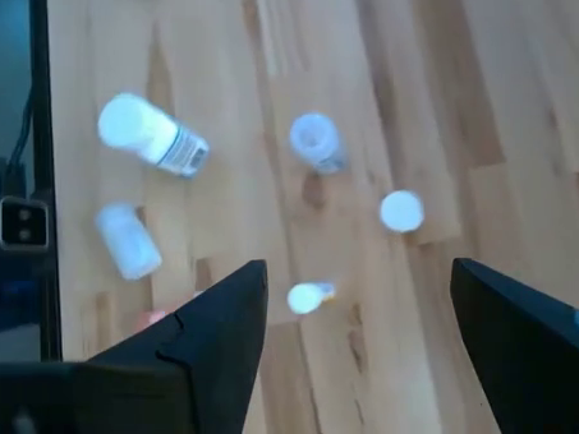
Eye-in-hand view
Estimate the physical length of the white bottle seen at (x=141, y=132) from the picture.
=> 3.4 in
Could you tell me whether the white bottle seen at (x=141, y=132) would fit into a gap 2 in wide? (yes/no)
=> yes
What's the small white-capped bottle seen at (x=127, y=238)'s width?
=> 1.3 in
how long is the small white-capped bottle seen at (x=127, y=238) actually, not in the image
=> 2.7 in
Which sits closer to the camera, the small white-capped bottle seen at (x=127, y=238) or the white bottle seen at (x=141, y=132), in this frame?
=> the white bottle
